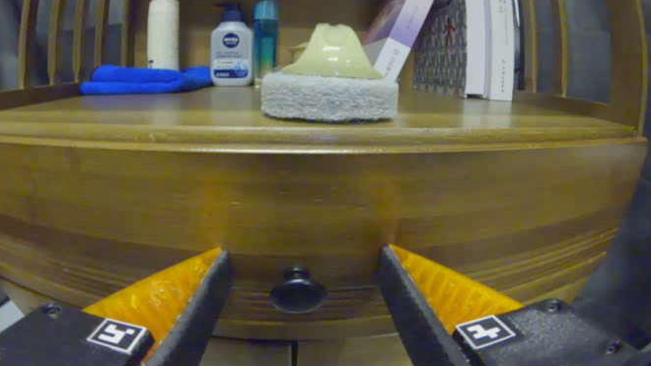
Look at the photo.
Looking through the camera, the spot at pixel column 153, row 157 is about 4.8 inches away.
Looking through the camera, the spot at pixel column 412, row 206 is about 5.8 inches away.
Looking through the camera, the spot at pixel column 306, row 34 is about 16.6 inches away.
